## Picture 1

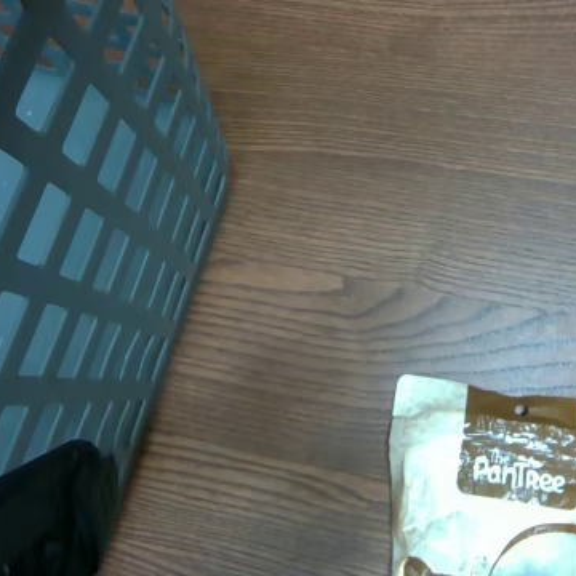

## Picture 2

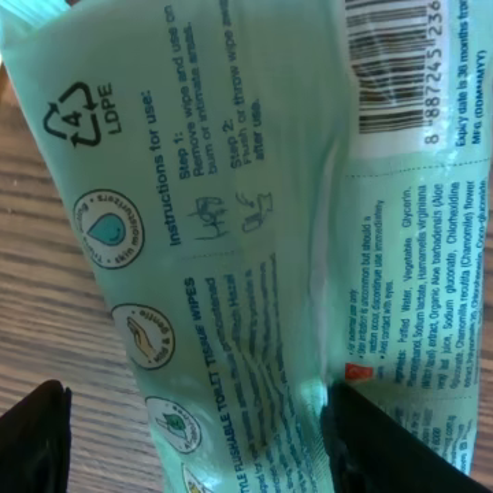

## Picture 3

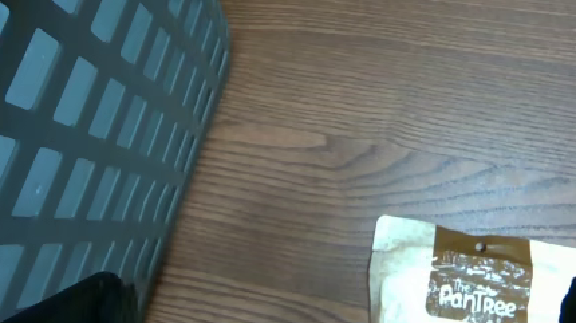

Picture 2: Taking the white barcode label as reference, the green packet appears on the left side in the photo.
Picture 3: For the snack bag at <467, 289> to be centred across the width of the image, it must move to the left.
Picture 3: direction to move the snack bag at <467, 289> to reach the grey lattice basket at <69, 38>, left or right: left
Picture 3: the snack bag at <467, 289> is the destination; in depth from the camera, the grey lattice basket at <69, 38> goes farther
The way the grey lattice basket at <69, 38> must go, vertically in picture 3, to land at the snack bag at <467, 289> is down.
